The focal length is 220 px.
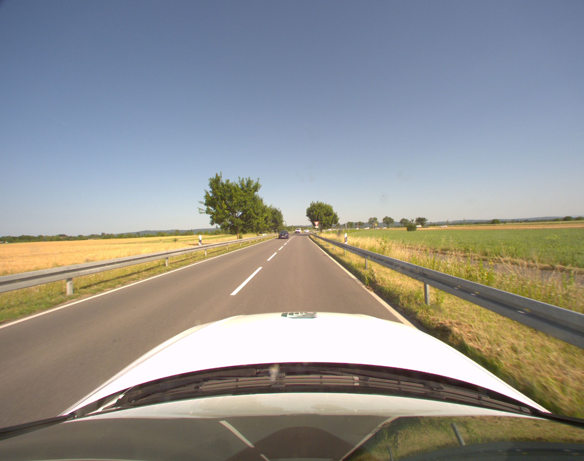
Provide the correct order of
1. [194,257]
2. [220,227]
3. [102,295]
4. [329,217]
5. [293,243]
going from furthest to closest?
[329,217], [220,227], [293,243], [194,257], [102,295]

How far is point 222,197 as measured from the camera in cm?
2991

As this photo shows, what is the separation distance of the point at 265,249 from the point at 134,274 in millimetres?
9721

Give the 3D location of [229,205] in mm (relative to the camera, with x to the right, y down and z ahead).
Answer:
(-8994, -3125, 29305)

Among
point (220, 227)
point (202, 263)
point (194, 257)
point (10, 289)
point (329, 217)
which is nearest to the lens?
point (10, 289)

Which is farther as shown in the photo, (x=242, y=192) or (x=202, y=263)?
(x=242, y=192)

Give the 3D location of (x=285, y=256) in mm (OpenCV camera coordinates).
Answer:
(-578, 1541, 12363)

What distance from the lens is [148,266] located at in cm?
1071

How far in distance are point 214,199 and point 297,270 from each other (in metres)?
26.4

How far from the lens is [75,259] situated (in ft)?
49.6

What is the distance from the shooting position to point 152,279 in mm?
7002

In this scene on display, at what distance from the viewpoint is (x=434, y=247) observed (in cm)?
1652

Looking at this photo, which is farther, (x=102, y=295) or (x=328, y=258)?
(x=328, y=258)

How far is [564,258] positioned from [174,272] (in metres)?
15.6

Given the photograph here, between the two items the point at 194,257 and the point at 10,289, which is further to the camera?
the point at 194,257

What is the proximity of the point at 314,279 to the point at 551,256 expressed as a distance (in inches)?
414

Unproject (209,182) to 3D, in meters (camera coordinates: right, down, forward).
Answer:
(-12.16, -6.45, 30.65)

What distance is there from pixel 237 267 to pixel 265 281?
3075 millimetres

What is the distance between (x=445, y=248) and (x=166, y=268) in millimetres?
16927

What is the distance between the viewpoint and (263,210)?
110 feet

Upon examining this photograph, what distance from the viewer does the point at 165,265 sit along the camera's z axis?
9.72 metres

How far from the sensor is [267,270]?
8320 mm

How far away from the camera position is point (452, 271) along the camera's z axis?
6.27 metres
